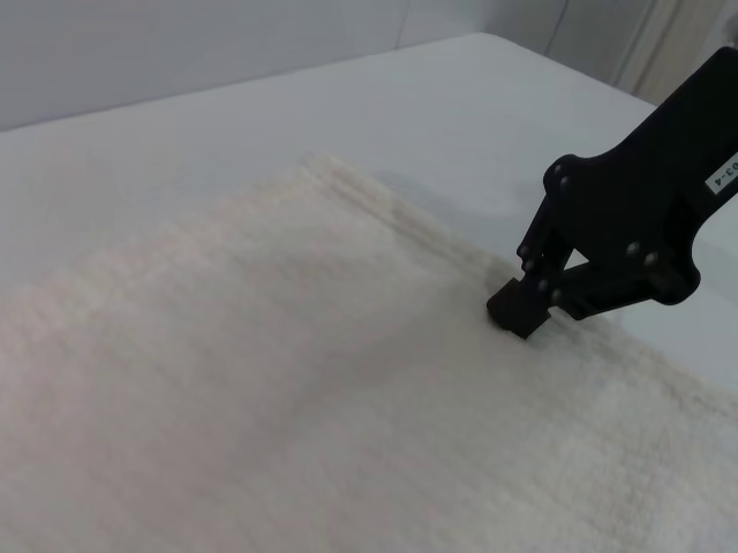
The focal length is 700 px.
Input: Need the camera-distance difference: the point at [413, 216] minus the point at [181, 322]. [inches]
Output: 4.0 inches
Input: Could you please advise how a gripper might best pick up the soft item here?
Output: Pinch it gently by an edge.
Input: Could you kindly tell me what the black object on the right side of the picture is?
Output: A robotic gripper.
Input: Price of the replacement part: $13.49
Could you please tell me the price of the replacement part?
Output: $13.49
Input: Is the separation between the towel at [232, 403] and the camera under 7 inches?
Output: no
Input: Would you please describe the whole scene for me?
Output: A pale, soft-looking cloth lies spread on a smooth white surface, filling much of the lower part of the view. A black gripper reaches in from the right, with its tip at the cloth's edge. The background is plain and light-coloured.
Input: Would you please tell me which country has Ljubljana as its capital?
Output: Ljubljana is the capital of Slovenia.
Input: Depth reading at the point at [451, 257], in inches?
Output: 14.0 inches
